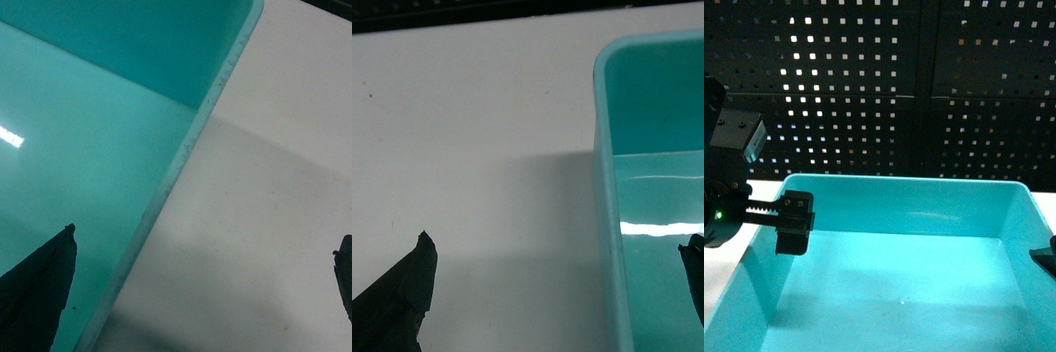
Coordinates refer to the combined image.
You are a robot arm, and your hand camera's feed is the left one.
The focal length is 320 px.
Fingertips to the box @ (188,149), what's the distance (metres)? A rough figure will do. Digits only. 0.03
